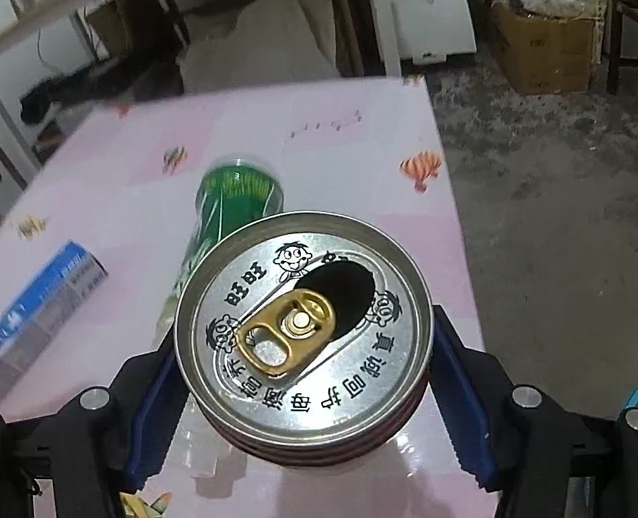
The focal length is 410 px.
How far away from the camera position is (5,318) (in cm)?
29.9

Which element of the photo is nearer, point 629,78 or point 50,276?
point 50,276

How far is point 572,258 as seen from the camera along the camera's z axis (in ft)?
2.549

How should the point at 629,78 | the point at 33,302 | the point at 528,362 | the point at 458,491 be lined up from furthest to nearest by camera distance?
1. the point at 629,78
2. the point at 528,362
3. the point at 33,302
4. the point at 458,491

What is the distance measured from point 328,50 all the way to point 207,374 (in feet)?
4.387

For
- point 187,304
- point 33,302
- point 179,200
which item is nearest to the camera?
point 187,304

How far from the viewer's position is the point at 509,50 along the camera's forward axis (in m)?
1.184

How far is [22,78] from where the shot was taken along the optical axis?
1.117 m

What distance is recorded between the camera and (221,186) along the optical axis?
296 millimetres

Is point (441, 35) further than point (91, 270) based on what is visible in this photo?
Yes

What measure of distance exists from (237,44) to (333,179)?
102.0 cm

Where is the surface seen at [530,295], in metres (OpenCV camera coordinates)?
(0.424, 0.082, 0.755)

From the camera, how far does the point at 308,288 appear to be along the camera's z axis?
95 millimetres

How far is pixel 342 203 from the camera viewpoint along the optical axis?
1.145 ft

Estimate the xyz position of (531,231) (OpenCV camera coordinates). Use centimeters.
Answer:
(48.5, -5.4, 85.5)

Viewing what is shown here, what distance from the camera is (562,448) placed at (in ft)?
0.194

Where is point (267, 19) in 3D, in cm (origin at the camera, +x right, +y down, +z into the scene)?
(-16.1, -75.4, 114.8)

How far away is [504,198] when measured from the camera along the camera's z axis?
0.937m

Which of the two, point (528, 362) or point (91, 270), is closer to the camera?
point (91, 270)

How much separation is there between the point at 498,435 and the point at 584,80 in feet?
4.898

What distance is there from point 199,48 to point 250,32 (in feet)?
0.632

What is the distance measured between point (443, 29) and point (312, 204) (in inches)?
52.51

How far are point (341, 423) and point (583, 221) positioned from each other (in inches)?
38.42
